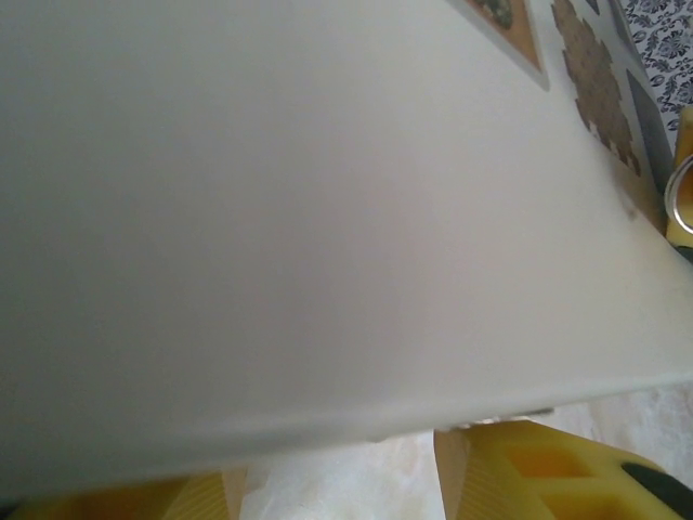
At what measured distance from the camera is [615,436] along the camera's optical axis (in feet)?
0.843

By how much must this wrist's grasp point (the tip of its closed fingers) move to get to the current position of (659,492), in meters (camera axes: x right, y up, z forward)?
(0.043, 0.003, -0.036)

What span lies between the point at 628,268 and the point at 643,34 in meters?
0.620

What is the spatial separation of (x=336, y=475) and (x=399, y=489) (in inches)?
1.06

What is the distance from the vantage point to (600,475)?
0.061 metres

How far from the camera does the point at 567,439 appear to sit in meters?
0.071

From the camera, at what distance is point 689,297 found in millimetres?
94

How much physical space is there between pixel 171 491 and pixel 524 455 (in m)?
0.056

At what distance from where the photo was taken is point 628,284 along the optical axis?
2.91 inches

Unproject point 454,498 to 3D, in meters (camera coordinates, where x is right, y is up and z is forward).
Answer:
(0.021, -0.043, 0.078)

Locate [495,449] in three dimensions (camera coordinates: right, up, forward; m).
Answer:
(0.025, -0.030, 0.068)

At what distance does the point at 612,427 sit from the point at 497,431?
24.1cm

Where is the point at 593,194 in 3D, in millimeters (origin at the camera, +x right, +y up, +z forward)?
(45, 12, 74)

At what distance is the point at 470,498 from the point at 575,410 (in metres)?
0.199

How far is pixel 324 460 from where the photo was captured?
0.120m

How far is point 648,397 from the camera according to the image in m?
0.313

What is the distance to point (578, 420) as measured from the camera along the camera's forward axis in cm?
23.0

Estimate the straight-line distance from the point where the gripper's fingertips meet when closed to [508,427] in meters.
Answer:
0.035

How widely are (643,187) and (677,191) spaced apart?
0.067 feet

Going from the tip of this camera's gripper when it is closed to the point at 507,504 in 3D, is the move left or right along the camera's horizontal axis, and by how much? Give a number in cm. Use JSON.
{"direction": "right", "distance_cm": 2.1}

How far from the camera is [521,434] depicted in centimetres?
7.3
